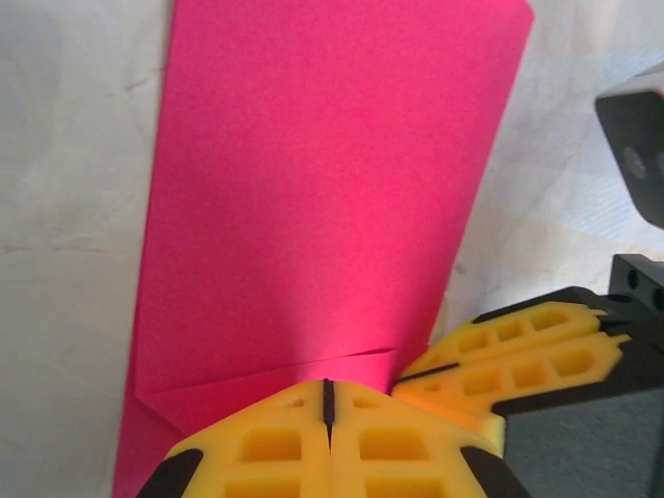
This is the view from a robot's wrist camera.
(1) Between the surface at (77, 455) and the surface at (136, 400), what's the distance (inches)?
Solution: About 0.5 inches, straight-line.
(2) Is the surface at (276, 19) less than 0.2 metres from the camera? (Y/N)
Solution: Y
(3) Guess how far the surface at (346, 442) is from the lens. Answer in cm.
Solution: Somewhere near 6.5 centimetres.
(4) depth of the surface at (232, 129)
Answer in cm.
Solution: About 7.1 centimetres from the camera.
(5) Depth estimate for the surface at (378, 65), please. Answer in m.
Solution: Looks like 0.089 metres.
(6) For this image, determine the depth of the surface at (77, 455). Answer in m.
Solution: The depth is 0.068 metres.
